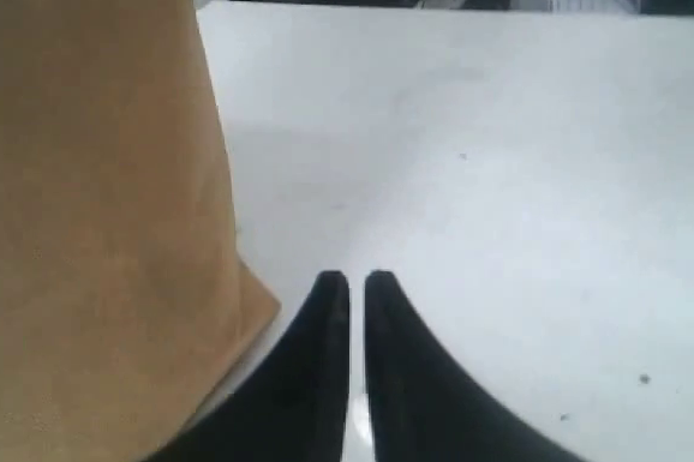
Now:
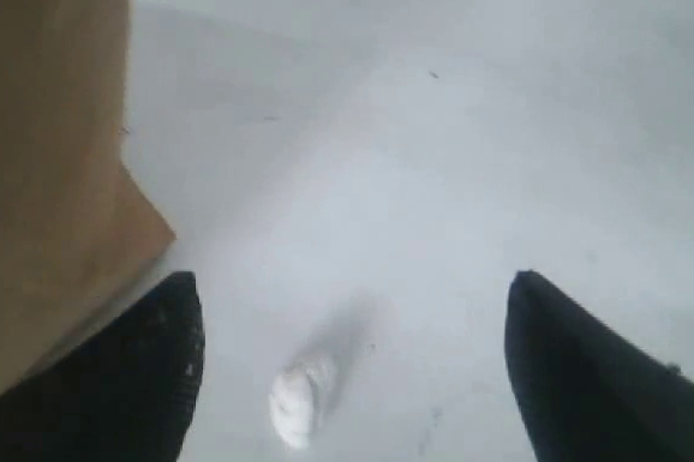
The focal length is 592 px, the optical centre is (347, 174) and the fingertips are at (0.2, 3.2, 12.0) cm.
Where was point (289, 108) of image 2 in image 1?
[353, 198]
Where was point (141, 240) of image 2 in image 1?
[259, 311]
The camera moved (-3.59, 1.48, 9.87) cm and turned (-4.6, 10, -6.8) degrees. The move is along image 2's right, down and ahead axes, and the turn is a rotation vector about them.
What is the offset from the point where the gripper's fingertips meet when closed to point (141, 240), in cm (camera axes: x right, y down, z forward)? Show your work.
Same point in image 1: (259, 311)
Lens distortion: small
With the camera's turn undone = (259, 311) rotated by (4.6, -10, 6.8) degrees = (138, 249)
Disparity in y = 249 - 240 = 9 px, too small to triangulate
Depth ~ 22.4 cm
Right of the camera = (x - centre x) * depth / focal length = (141 - 347) * 22.4 / 592 = -7.8 cm
Down from the camera = (y - centre y) * depth / focal length = (240 - 174) * 22.4 / 592 = 2.5 cm
Offset = (right, down, depth) - fingertips = (-7.8, 2.5, 22.4) - (0.2, 3.2, 12.0) = (-8.0, -0.7, 10.4) cm
Between the fingers? no
